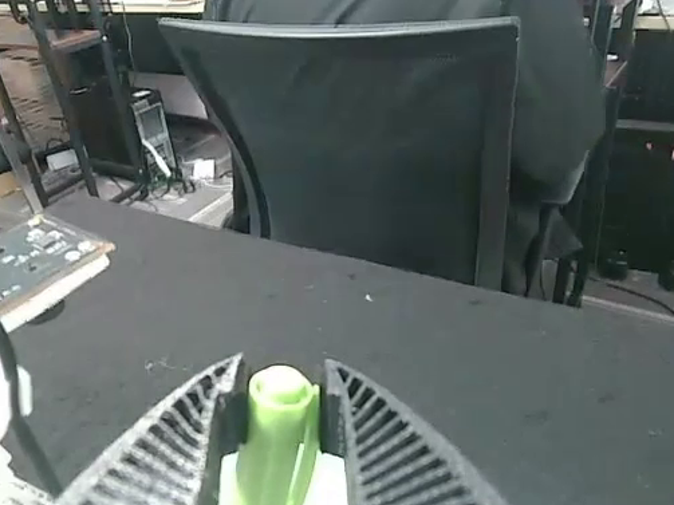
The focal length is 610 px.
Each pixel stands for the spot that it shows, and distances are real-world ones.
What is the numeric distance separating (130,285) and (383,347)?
23.4 cm

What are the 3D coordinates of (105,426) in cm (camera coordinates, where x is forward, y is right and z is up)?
(40.2, -15.6, -11.7)

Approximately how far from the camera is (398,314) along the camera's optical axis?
464mm

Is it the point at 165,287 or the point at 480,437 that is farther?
the point at 165,287

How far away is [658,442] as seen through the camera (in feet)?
1.173

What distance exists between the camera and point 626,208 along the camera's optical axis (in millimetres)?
1424

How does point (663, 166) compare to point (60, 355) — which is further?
point (663, 166)

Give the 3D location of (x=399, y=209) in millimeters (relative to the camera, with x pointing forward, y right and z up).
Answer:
(683, 70, 48)

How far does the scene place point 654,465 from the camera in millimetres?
346

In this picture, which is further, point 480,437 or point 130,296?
point 130,296

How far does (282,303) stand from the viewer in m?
0.487

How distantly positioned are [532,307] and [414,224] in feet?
0.820

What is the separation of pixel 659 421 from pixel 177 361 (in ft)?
1.057

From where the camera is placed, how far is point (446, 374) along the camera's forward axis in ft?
1.351

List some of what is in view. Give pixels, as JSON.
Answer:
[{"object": "lime-green capped pen", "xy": [263, 494]}]

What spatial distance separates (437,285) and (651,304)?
1185mm

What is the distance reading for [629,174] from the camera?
4.518 feet

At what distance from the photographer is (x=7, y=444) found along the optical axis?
398 millimetres
